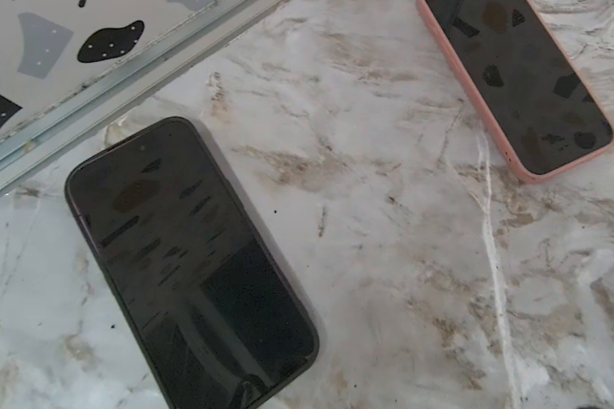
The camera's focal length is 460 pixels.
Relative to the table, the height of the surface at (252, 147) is 0.0 cm.
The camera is 24.7 cm above the table.
